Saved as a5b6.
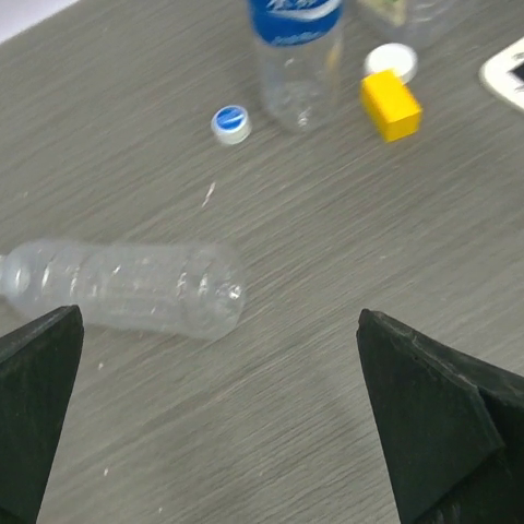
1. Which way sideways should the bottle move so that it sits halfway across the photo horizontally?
right
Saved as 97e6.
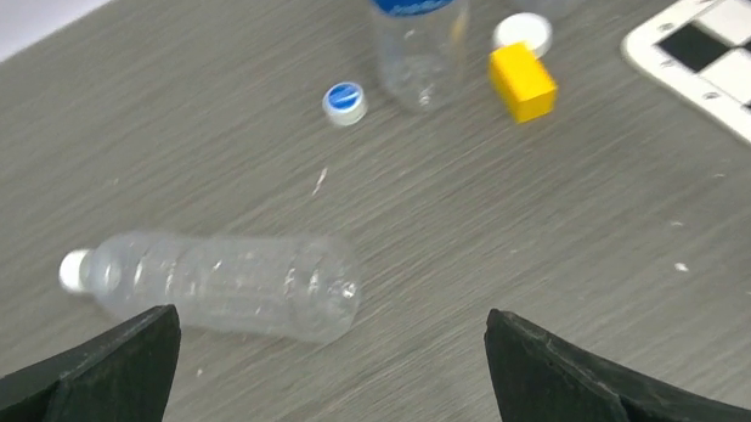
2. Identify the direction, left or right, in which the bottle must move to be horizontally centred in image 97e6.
right
